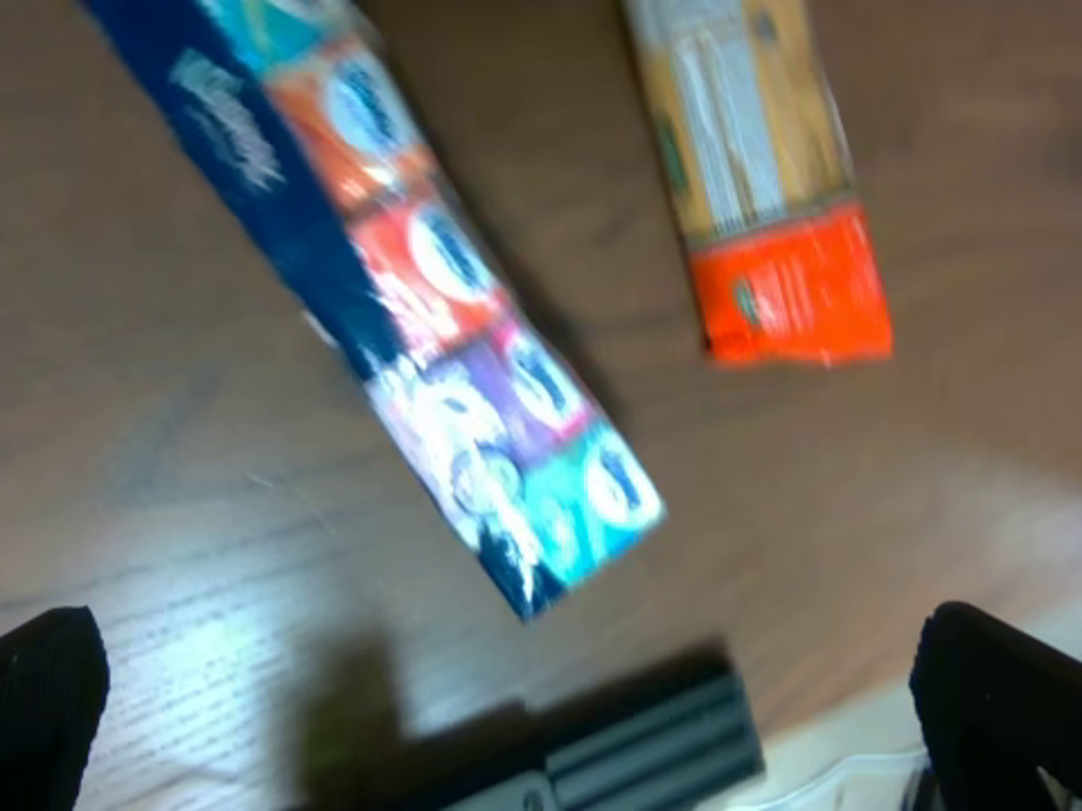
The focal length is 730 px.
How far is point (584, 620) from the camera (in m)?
0.34
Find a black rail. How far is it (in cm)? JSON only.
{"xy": [639, 733], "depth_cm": 34.1}
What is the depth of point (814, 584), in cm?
37.2
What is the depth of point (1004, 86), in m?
0.36
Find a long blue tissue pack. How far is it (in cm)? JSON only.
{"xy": [402, 269], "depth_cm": 24.3}
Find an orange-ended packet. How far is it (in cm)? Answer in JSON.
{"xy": [754, 170], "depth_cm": 30.0}
